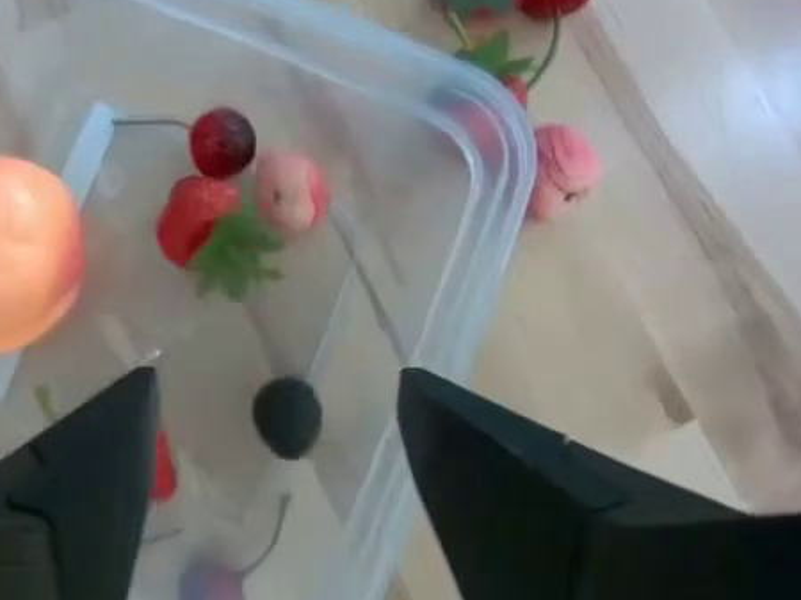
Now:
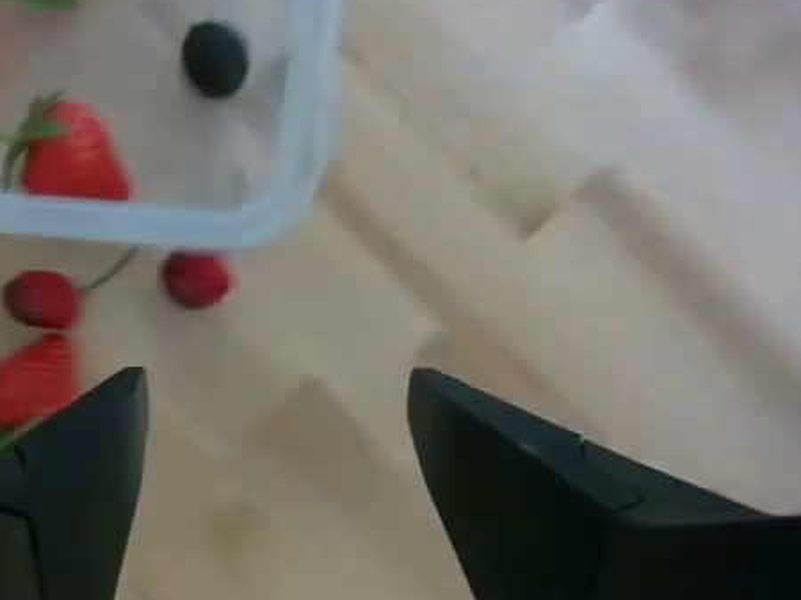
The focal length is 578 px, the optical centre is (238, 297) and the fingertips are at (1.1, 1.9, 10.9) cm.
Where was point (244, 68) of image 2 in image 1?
[316, 431]
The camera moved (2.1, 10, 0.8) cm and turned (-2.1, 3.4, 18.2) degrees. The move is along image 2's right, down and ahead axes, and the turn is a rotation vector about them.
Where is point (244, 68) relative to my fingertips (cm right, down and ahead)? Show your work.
Same point in image 1: (316, 431)
Lens distortion: small
Corrected for the turn = (316, 431) rotated by (2.1, -3.4, -18.2) degrees = (315, 383)
Shift in y = 383 - 68 = 315 px
Pixels from centre = 383 - 297 = 86 px
Depth = (focal length × move down - pixels from centre × move ahead) / shift = (578 × 10 - 86 × 0.8) / 315 = (5780 - 68.8) / 315 = 5711.2 / 315 = 18.1 cm
Right of the camera = (x - centre x) × depth / focal length = (244 - 238) × 18.1 / 578 = 0.2 cm
Down from the camera = (y - centre y) × depth / focal length = (68 - 297) × 18.1 / 578 = -7.2 cm
Offset = (right, down, depth) - fingertips = (0.2, -7.2, 18.1) - (1.1, 1.9, 10.9) = (-0.9, -9.1, 7.2) cm
Between the fingers? no
